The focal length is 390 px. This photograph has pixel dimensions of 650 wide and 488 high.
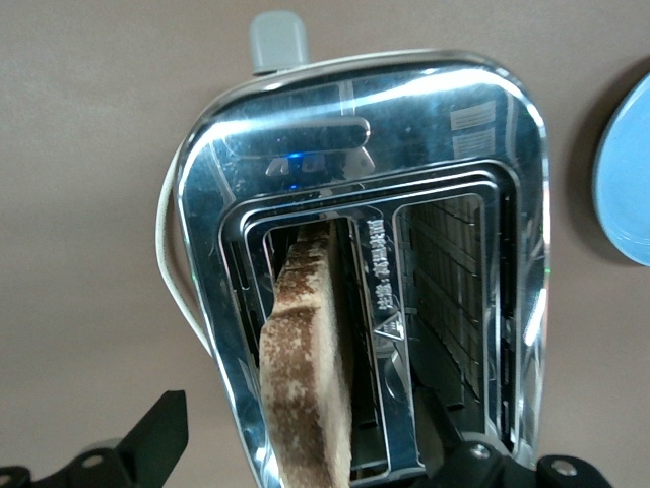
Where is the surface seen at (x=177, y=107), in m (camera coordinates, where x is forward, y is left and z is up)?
(0.300, 0.116, 0.108)

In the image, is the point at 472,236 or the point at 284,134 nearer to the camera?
the point at 284,134

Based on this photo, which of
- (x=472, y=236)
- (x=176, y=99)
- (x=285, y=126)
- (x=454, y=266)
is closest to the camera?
(x=285, y=126)

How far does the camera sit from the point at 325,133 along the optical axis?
0.467ft

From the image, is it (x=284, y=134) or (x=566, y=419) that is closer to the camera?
(x=284, y=134)

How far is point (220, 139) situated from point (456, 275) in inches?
5.36

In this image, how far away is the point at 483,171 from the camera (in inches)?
6.01

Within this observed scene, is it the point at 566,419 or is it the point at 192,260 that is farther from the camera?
the point at 566,419

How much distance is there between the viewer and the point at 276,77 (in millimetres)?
143

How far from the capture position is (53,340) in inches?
13.76

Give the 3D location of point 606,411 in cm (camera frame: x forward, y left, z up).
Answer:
(44.4, -31.7, -18.5)

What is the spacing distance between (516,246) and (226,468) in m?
0.389

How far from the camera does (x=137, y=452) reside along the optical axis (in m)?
0.114

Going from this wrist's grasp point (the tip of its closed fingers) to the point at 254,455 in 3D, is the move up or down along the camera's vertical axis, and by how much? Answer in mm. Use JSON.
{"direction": "down", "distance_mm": 36}

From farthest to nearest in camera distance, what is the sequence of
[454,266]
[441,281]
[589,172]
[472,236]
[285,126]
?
[589,172], [441,281], [454,266], [472,236], [285,126]

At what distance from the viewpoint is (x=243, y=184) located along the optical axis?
14.7 cm

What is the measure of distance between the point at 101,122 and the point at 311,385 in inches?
10.88

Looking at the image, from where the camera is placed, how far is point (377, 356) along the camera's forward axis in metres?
0.180

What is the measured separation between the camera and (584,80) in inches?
12.78

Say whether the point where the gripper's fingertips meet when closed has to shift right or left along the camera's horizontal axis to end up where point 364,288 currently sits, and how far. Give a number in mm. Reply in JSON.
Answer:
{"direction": "right", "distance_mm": 25}

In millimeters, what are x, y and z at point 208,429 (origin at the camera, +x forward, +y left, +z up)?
(397, 121, -184)

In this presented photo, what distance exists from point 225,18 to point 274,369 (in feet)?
0.870

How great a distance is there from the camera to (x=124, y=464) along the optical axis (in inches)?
4.20

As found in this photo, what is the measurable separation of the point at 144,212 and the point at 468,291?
0.260 metres

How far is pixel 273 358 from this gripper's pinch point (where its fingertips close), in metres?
0.041

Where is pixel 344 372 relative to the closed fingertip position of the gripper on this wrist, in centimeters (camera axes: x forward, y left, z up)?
(1.4, -1.8, 0.6)

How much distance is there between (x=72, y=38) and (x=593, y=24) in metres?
0.397
